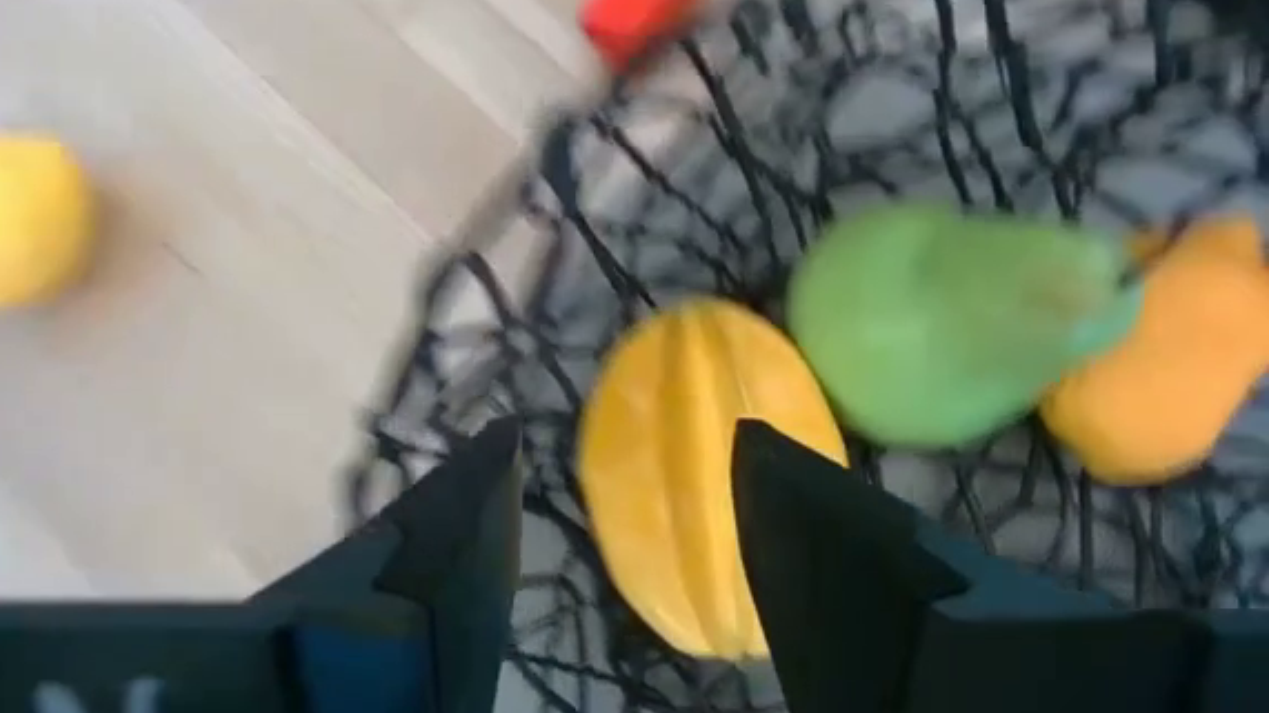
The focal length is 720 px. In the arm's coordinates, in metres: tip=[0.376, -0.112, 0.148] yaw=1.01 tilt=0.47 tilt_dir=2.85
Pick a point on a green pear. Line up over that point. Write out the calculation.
Green pear: pixel (950, 316)
Spot straight below the gripper: (638, 434)
Gap right in the image ~ 0.078 m
Gap up in the image ~ 0.030 m
Image right, in the arm's axes = (cos(yaw), sin(yaw)) = (cos(1.01), sin(1.01)) = (0.532, 0.847)
Image up, in the arm's axes = (-sin(yaw), cos(yaw)) = (-0.847, 0.532)
Move = gap right * image right + gap up * image up = 0.078 * (0.532, 0.847) + 0.030 * (-0.847, 0.532) = (0.016, 0.082) m
Target = tip + move = (0.376, -0.112) + (0.016, 0.082) = (0.392, -0.030) m
Distance to move = sqrt(0.016**2 + 0.082**2) = 0.084 m
Lined up before moving (within 0.02 m)? 0.084 >= 0.02, so no
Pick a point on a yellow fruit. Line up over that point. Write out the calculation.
Yellow fruit: pixel (703, 467)
Spot straight below the gripper: (638, 434)
Gap right in the image ~ 0.016 m
Gap up in the image ~ -0.008 m
Image right, in the arm's axes = (cos(yaw), sin(yaw)) = (cos(1.01), sin(1.01)) = (0.532, 0.847)
Image up, in the arm's axes = (-sin(yaw), cos(yaw)) = (-0.847, 0.532)
Move = gap right * image right + gap up * image up = 0.016 * (0.532, 0.847) + (-0.008) * (-0.847, 0.532) = (0.015, 0.009) m
Target = tip + move = (0.376, -0.112) + (0.015, 0.009) = (0.391, -0.103) m
Distance to move = sqrt(0.015**2 + 0.009**2) = 0.017 m
Lined up before moving (within 0.02 m)? 0.017 < 0.02, so yes
